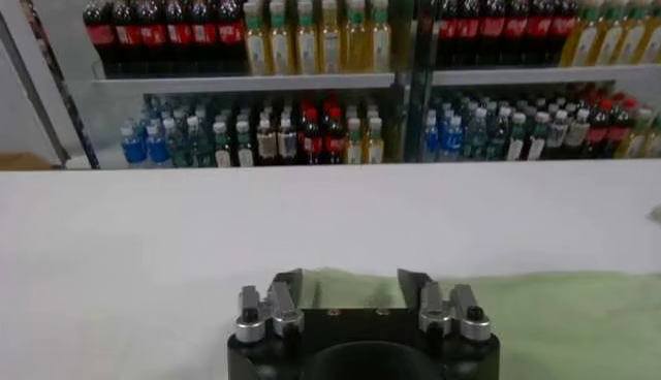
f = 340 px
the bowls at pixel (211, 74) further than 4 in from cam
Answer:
I can't find the bowls in this picture.
Between the cloth at pixel (558, 309) and the spot at (344, 151), which is nearer the lens?
Answer:
the cloth at pixel (558, 309)
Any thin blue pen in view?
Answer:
no
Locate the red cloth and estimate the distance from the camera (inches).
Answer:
I can't answer that: there isn't a red cloth in the photo.
